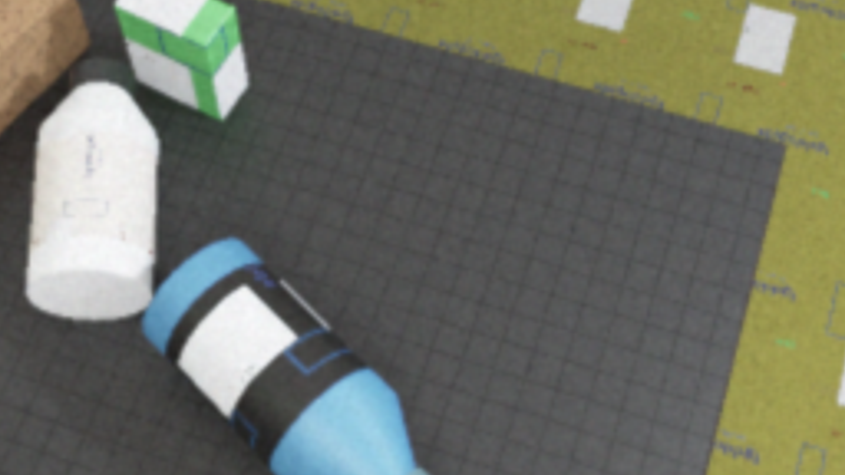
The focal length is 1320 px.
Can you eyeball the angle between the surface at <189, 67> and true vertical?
Roughly 0 deg.
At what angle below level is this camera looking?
Roughly 63 deg.
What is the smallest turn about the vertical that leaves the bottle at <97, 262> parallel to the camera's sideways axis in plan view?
Roughly 86 deg.
